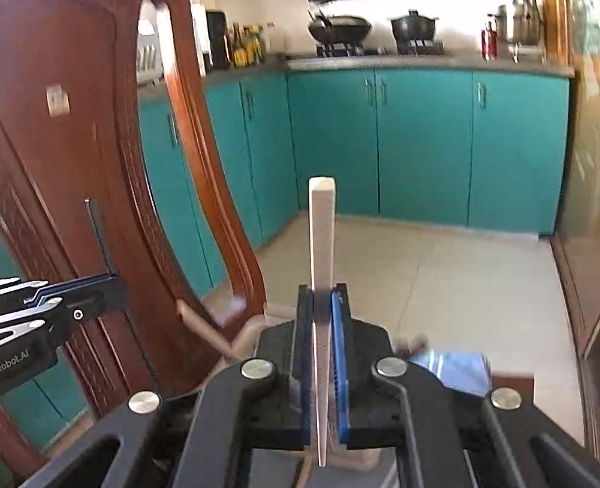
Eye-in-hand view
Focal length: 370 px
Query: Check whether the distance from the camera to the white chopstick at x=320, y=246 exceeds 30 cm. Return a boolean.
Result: False
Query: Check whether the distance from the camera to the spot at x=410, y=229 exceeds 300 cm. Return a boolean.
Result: False
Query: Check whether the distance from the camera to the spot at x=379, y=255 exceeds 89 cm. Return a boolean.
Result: True
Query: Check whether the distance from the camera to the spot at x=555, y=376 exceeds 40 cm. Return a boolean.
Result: True
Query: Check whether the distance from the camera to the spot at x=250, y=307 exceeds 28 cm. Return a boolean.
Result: True
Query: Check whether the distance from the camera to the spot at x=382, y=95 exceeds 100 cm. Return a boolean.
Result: True
